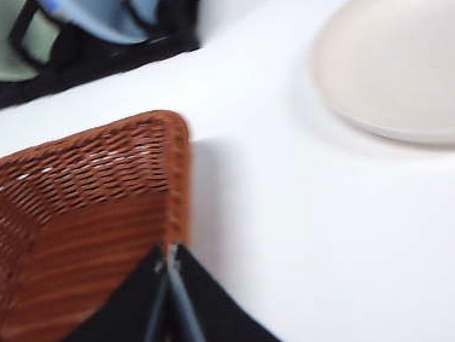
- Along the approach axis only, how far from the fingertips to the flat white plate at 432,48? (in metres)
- Roughly 0.310 metres.
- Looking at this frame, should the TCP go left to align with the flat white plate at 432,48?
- No
